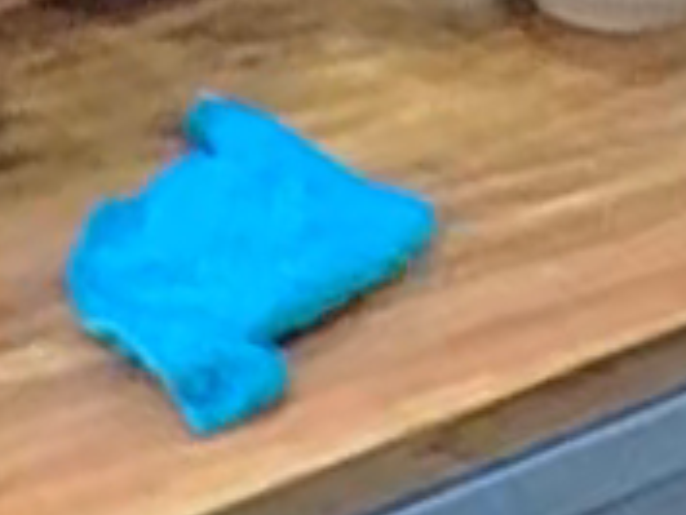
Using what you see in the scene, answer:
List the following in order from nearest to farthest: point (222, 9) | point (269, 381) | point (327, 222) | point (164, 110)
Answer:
point (269, 381), point (327, 222), point (164, 110), point (222, 9)

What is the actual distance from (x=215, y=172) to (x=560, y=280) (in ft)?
0.490

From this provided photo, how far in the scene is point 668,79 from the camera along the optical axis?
40.80 inches

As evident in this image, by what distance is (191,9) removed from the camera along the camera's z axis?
1.110 m

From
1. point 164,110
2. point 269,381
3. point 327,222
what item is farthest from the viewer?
point 164,110

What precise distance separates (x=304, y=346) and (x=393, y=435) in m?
0.060

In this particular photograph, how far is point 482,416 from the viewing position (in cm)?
84.8

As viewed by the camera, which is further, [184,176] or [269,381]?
[184,176]

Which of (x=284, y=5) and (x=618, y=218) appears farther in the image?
(x=284, y=5)

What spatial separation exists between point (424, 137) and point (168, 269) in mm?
160

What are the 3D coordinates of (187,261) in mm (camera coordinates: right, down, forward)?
(-62, 2, 874)

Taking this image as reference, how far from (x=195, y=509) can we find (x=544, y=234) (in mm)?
234

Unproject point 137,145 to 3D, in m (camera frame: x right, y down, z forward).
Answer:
(-0.094, -0.051, 0.988)

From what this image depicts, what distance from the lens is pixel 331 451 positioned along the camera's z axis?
0.797 metres

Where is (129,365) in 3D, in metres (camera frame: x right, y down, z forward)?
(-0.082, 0.042, 0.838)

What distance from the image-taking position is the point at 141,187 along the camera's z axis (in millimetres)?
917

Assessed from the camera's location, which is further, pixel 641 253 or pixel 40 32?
pixel 40 32

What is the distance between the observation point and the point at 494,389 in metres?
0.855

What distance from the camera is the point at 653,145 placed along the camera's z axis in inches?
39.11

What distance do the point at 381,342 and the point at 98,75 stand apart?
252mm

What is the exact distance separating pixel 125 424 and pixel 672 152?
0.307 meters

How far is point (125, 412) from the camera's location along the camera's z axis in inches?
32.17

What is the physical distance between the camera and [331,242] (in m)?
0.892
